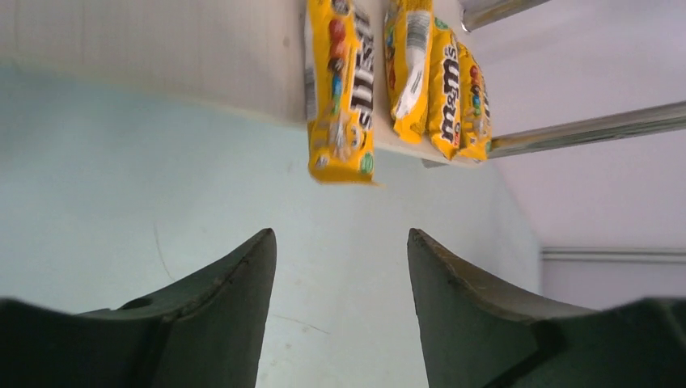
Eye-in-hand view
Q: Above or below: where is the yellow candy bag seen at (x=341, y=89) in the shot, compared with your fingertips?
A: above
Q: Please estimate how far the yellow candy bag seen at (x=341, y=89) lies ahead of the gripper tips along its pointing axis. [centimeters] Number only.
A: 9
